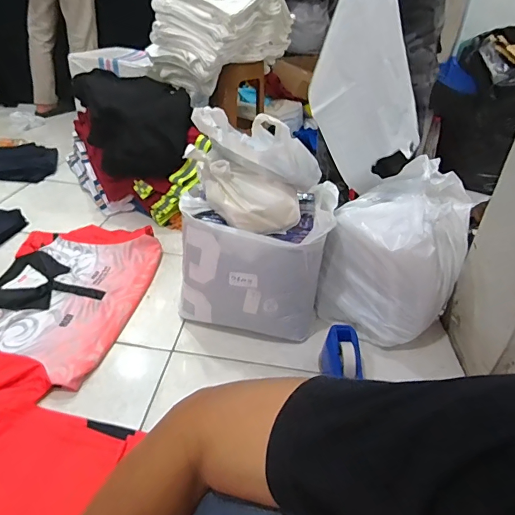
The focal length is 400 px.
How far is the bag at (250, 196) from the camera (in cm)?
88.9
